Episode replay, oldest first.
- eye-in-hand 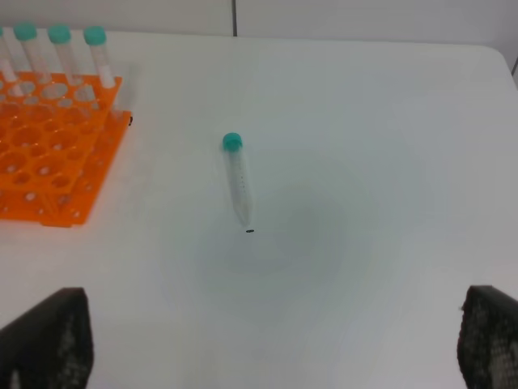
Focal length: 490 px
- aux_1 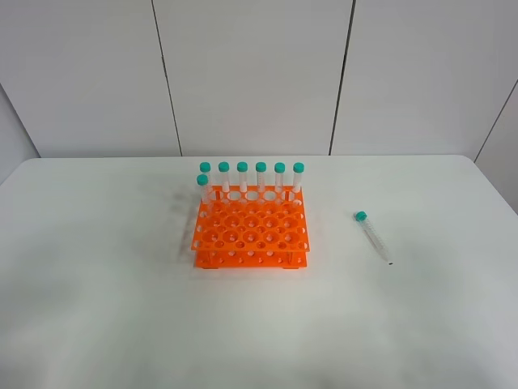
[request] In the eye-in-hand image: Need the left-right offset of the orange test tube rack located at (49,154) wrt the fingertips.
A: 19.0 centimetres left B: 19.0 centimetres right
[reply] A: 19.0 centimetres left
